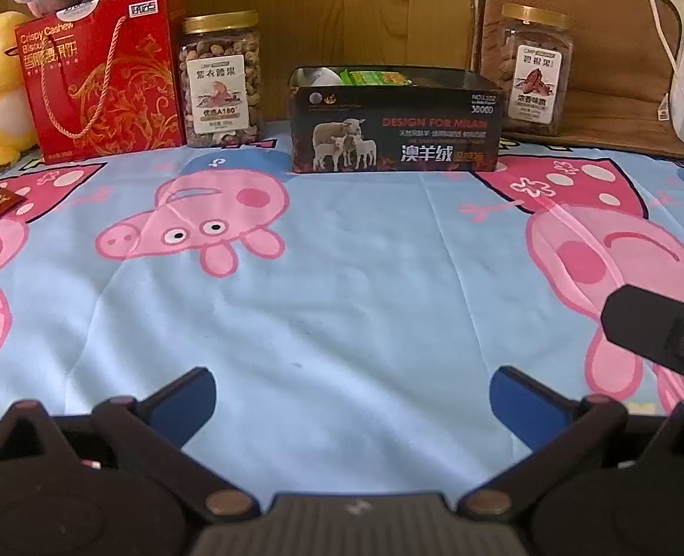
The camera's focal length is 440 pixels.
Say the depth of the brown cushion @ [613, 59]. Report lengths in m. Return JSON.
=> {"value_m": 0.521}
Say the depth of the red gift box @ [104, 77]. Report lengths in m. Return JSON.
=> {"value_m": 0.413}
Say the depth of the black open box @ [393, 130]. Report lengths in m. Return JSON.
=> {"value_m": 0.382}
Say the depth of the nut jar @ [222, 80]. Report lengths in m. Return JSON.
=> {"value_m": 0.429}
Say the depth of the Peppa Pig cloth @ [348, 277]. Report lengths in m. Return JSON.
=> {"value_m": 0.284}
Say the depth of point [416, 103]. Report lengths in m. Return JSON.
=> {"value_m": 0.366}
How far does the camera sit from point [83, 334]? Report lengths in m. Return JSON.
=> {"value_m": 0.241}
